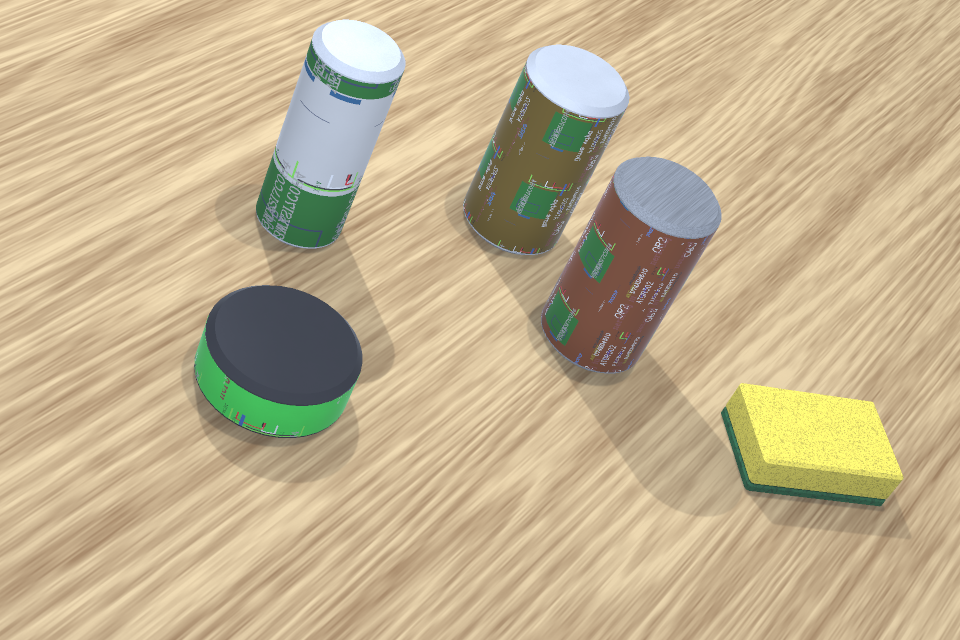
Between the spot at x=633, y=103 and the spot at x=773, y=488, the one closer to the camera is the spot at x=773, y=488.
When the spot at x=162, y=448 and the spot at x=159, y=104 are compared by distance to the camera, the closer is the spot at x=162, y=448.
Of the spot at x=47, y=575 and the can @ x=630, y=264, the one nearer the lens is the spot at x=47, y=575.
